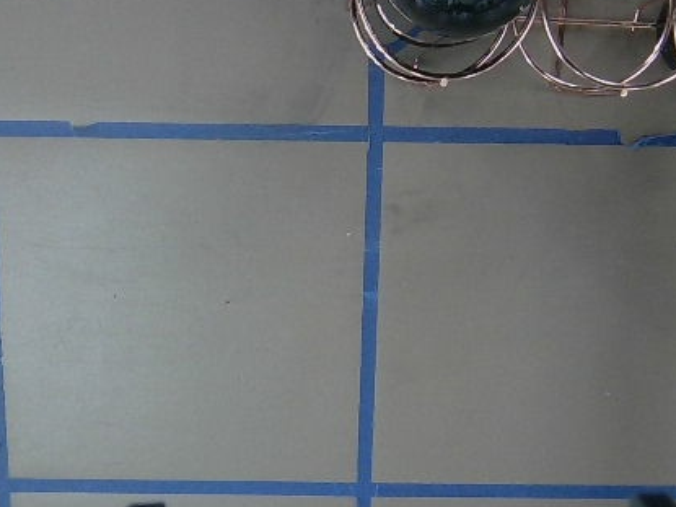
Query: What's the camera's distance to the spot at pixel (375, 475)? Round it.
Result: 51 cm
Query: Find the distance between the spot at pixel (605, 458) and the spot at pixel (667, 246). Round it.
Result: 15 cm
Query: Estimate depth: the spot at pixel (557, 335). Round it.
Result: 49 cm
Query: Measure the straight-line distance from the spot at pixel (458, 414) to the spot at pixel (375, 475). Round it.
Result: 7 cm
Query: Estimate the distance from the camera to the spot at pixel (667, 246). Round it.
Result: 48 cm
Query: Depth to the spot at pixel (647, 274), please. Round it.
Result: 48 cm
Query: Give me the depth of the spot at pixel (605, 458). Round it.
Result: 51 cm
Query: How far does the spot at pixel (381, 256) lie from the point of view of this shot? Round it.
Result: 48 cm
